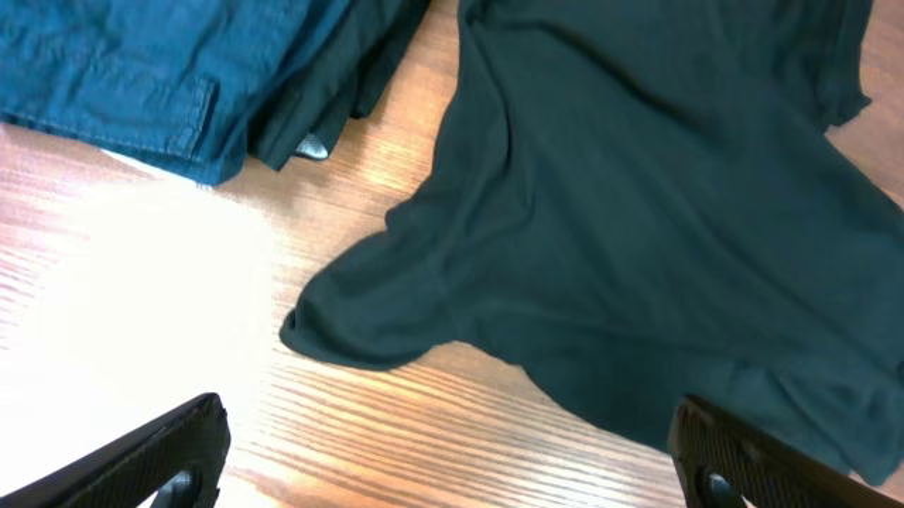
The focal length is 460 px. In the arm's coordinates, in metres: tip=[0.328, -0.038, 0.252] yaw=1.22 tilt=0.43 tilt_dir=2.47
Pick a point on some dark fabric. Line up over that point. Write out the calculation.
Dark fabric: pixel (334, 91)
Spot straight below the gripper: (403, 282)
Offset right in the image ~ -0.046 m
Offset up in the image ~ 0.126 m
Image right, in the arm's axes = (cos(yaw), sin(yaw)) = (cos(1.22), sin(1.22)) = (0.344, 0.939)
Image up, in the arm's axes = (-sin(yaw), cos(yaw)) = (-0.939, 0.344)
Move = offset right * image right + offset up * image up = -0.046 * (0.344, 0.939) + 0.126 * (-0.939, 0.344) = (-0.134, 0.000) m
Target = tip + move = (0.328, -0.038) + (-0.134, 0.000) = (0.194, -0.038) m
Distance to move = sqrt((-0.134)**2 + 0.000**2) = 0.134 m
Lined up to begin with (within 0.02 m)? 0.134 >= 0.02, so no
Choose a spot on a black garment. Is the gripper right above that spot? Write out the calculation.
Black garment: pixel (641, 237)
Spot straight below the gripper: (403, 282)
Offset right in the image ~ 0.195 m
Offset up in the image ~ 0.035 m
Image right, in the arm's axes = (cos(yaw), sin(yaw)) = (cos(1.22), sin(1.22)) = (0.344, 0.939)
Image up, in the arm's axes = (-sin(yaw), cos(yaw)) = (-0.939, 0.344)
Move = offset right * image right + offset up * image up = 0.195 * (0.344, 0.939) + 0.035 * (-0.939, 0.344) = (0.034, 0.195) m
Target = tip + move = (0.328, -0.038) + (0.034, 0.195) = (0.362, 0.157) m
Distance to move = sqrt(0.034**2 + 0.195**2) = 0.198 m
Lined up (within 0.02 m)? 0.198 >= 0.02, so no
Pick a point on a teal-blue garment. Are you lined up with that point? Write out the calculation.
Teal-blue garment: pixel (143, 78)
Spot straight below the gripper: (403, 282)
Offset right in the image ~ -0.140 m
Offset up in the image ~ 0.117 m
Image right, in the arm's axes = (cos(yaw), sin(yaw)) = (cos(1.22), sin(1.22)) = (0.344, 0.939)
Image up, in the arm's axes = (-sin(yaw), cos(yaw)) = (-0.939, 0.344)
Move = offset right * image right + offset up * image up = -0.140 * (0.344, 0.939) + 0.117 * (-0.939, 0.344) = (-0.158, -0.091) m
Target = tip + move = (0.328, -0.038) + (-0.158, -0.091) = (0.170, -0.129) m
Distance to move = sqrt((-0.158)**2 + (-0.091)**2) = 0.182 m
Lined up (within 0.02 m)? 0.182 >= 0.02, so no
